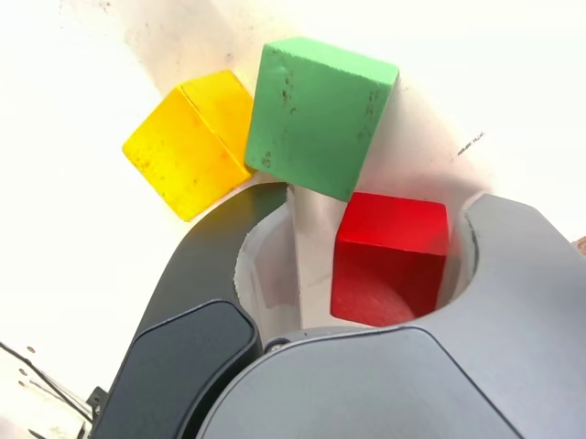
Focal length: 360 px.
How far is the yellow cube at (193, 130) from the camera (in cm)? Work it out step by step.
Real size ~ 3.9 cm
Edge pixels: (165, 98), (239, 184)
Size in pixels = sqrt((239 - 165)**2 + (184 - 98)**2) = 113 px
Depth = focal length * real size / size in pixels = 360 * 3.9 / 113 = 12.4 cm
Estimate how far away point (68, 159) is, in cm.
20.6
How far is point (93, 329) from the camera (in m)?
0.29
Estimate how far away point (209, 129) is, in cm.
12.3
